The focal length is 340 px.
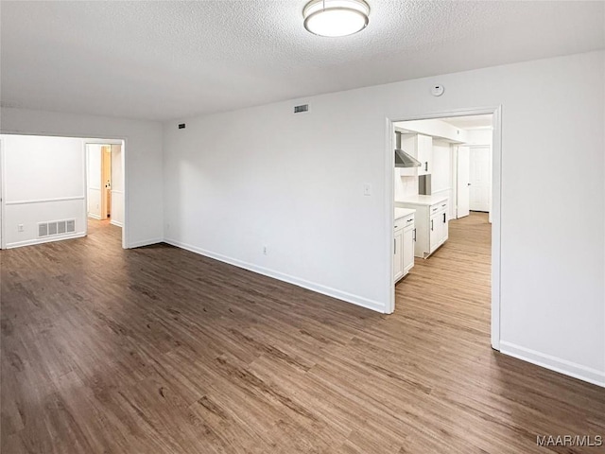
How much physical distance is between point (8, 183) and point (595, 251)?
8561 mm

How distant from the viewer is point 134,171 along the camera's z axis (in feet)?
20.4

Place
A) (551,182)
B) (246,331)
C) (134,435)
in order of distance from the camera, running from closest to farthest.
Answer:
1. (134,435)
2. (551,182)
3. (246,331)

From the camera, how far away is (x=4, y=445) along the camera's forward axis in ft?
6.15

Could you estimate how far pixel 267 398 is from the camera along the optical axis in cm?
229

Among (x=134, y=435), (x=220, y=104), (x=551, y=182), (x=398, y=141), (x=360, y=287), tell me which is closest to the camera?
(x=134, y=435)

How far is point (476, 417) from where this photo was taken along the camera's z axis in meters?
2.10

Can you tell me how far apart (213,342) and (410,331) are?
1.81 m

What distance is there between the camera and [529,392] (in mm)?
2326

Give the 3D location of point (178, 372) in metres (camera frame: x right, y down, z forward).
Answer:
(-0.94, 1.09, 2.58)

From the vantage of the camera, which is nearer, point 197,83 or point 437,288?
point 197,83

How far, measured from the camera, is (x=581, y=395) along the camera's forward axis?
230 centimetres

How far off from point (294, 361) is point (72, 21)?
106 inches

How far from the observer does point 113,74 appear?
306cm

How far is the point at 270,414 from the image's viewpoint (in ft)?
7.02

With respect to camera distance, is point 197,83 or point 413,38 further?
point 197,83

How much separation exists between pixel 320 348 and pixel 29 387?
2.13 metres

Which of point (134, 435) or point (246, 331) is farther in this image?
point (246, 331)

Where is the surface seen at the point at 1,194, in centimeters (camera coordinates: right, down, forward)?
(-555, -60, 632)

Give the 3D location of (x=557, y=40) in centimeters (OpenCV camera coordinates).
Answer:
(162, -119, 219)

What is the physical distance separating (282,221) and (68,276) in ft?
10.2

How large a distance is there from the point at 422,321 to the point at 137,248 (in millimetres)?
5204

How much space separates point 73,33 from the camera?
2145mm
